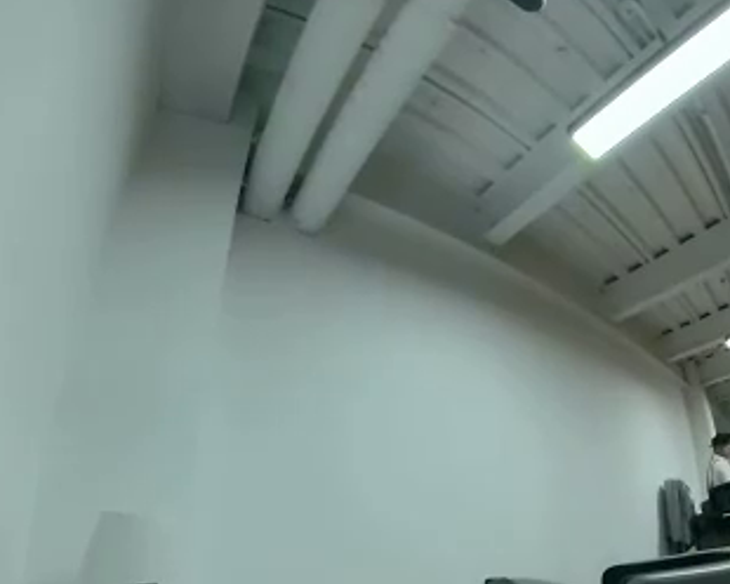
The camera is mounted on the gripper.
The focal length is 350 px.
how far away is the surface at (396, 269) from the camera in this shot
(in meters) 1.824 m
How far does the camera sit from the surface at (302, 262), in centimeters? 155.5 cm
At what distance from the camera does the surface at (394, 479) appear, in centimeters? 122.6 cm
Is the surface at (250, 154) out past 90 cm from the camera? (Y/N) Y
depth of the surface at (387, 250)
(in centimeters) 186.5 cm
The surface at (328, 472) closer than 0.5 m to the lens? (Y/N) N
